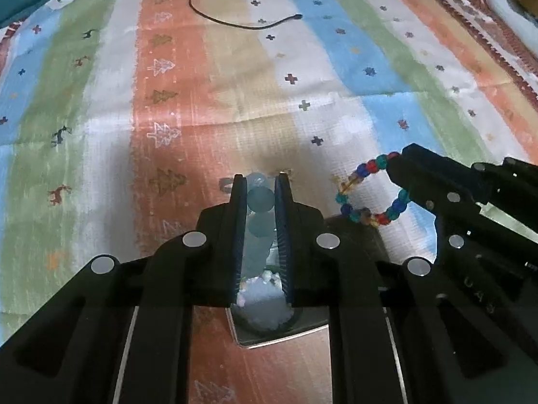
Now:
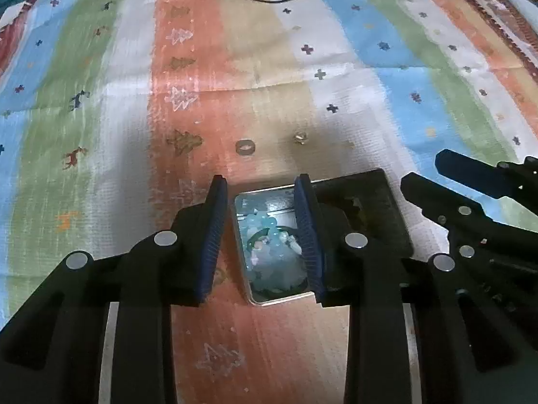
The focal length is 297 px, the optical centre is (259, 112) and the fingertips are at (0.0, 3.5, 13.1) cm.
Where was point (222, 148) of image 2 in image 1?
[206, 186]
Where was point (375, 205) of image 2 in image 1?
[360, 240]
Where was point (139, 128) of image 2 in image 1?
[122, 167]
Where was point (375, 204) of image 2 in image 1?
[361, 239]
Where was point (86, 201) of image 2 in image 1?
[73, 241]
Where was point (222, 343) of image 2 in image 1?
[213, 380]
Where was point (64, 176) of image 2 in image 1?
[50, 214]
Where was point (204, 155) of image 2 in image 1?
[188, 195]
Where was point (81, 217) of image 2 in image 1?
[68, 257]
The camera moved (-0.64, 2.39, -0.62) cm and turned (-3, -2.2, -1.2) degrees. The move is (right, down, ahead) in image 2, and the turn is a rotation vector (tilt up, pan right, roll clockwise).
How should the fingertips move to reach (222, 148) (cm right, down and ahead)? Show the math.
Match in image 1: (206, 186)
Lens distortion: too large to triangulate
Depth by eye ≈ 32.4 cm
Right of the camera = (x - centre x) · depth / focal length = (222 - 259) · 32.4 / 297 = -4.0 cm
Down from the camera = (y - centre y) · depth / focal length = (148 - 112) · 32.4 / 297 = 3.9 cm
Offset = (right, down, depth) - fingertips = (-4.0, 3.9, 32.4) - (0.0, 3.5, 13.1) = (-4.0, 0.4, 19.3) cm
Would closing now pinch that exact spot? no
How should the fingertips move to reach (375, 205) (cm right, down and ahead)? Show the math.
Match in image 1: (360, 240)
Lens distortion: too large to triangulate
Depth by eye ≈ 25.7 cm
Right of the camera ≈ 11.0 cm
Down from the camera ≈ 8.8 cm
Offset = (right, down, depth) - fingertips = (11.0, 8.8, 25.7) - (0.0, 3.5, 13.1) = (11.0, 5.3, 12.6) cm
Would closing now pinch that exact spot? no
